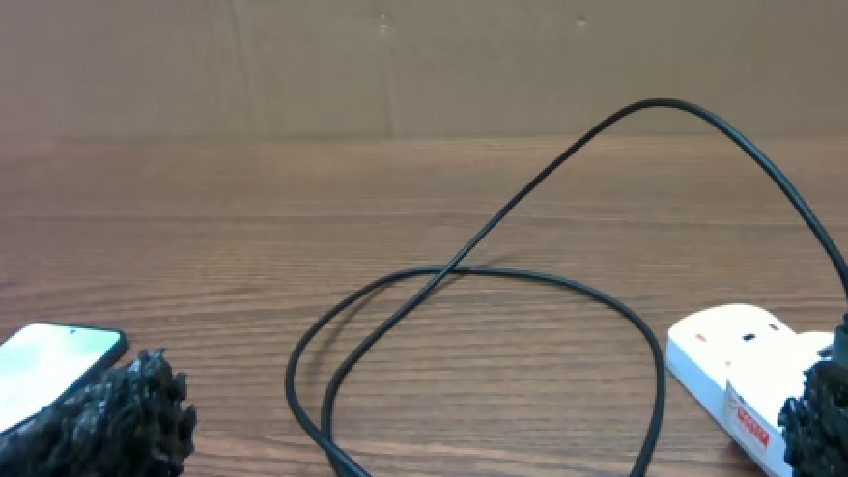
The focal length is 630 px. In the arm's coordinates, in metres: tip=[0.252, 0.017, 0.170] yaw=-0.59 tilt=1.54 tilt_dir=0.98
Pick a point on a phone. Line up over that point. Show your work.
Phone: pixel (47, 360)
Going straight down, the gripper lands: below the image
Gap right in the image: about -0.269 m
Gap up in the image: about 0.199 m
Image right, in the arm's axes = (cos(yaw), sin(yaw)) = (cos(-0.59), sin(-0.59)) = (0.831, -0.556)
Image up, in the arm's axes = (-sin(yaw), cos(yaw)) = (0.556, 0.831)
Move = gap right * image right + gap up * image up = -0.269 * (0.831, -0.556) + 0.199 * (0.556, 0.831) = (-0.113, 0.315) m
Target = tip + move = (0.252, 0.017) + (-0.113, 0.315) = (0.139, 0.332) m
Length of the move = sqrt((-0.113)^2 + 0.315^2) = 0.335 m
Lined up before the move (within 0.02 m)? 0.335 >= 0.02, so no
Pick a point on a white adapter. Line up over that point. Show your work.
White adapter: pixel (729, 344)
Going straight down, the gripper lands: below the image
Gap right in the image: about 0.111 m
Gap up in the image: about 0.176 m
Image right, in the arm's axes = (cos(yaw), sin(yaw)) = (cos(-0.59), sin(-0.59)) = (0.831, -0.556)
Image up, in the arm's axes = (-sin(yaw), cos(yaw)) = (0.556, 0.831)
Move = gap right * image right + gap up * image up = 0.111 * (0.831, -0.556) + 0.176 * (0.556, 0.831) = (0.190, 0.085) m
Target = tip + move = (0.252, 0.017) + (0.190, 0.085) = (0.442, 0.102) m
Length of the move = sqrt(0.190^2 + 0.085^2) = 0.208 m
Lined up before the move (within 0.02 m)? 0.208 >= 0.02, so no
